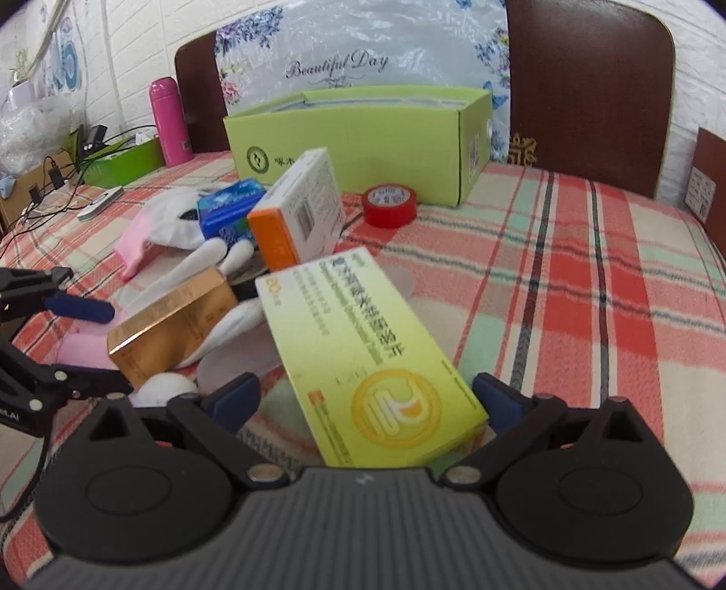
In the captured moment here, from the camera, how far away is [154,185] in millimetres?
478

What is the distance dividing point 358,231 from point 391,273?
63mm

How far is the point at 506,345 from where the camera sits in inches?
6.71

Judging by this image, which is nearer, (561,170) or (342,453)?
(342,453)

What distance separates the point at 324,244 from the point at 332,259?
5.0 centimetres

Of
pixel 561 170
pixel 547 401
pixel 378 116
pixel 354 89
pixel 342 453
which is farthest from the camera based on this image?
pixel 354 89

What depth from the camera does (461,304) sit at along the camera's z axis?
0.651ft

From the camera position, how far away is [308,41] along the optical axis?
38.5 centimetres

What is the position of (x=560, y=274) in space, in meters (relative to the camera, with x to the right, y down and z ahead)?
(0.136, -0.013, 0.206)

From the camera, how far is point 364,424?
0.111 metres

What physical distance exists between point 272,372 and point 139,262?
0.219 meters

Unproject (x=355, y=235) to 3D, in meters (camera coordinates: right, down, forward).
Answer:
(-0.006, -0.046, 0.267)

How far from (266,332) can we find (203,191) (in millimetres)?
195

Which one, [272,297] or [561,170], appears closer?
[272,297]

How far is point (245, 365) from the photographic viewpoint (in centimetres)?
17.4

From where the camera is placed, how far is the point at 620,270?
0.200 meters

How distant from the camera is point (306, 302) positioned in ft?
0.525

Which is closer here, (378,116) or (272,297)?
(272,297)

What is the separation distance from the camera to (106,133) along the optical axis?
80.4 cm

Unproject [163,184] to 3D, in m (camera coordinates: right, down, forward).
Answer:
(-0.331, -0.179, 0.466)

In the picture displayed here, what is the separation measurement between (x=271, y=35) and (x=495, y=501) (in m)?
0.584

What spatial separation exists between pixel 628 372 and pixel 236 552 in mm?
196

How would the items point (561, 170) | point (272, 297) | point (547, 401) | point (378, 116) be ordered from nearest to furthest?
point (547, 401) < point (272, 297) < point (378, 116) < point (561, 170)
